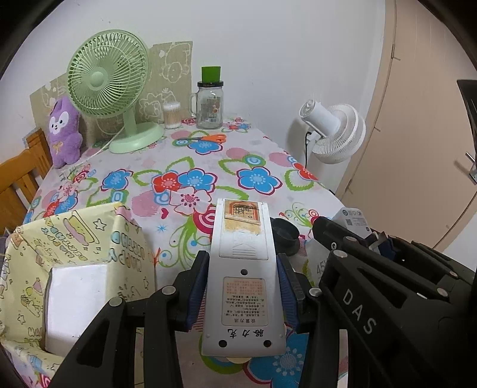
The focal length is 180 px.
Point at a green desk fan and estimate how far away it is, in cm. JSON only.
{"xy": [109, 81], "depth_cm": 22.6}
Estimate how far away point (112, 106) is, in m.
0.28
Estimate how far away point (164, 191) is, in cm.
29.0
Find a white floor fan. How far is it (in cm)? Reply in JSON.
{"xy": [334, 131], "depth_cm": 61.7}
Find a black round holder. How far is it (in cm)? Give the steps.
Pixel: (285, 234)
Edge pixels: (283, 219), (289, 256)
Size in pixels = √((289 - 283)² + (256 - 219)²) = 37 px
Actual size ≈ 4.9 cm
Distance = focal length × actual size / size in pixels = 180 × 4.9 / 37 = 23.8 cm
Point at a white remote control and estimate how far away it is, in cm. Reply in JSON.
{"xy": [243, 278], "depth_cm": 10.4}
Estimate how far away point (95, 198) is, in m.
0.27
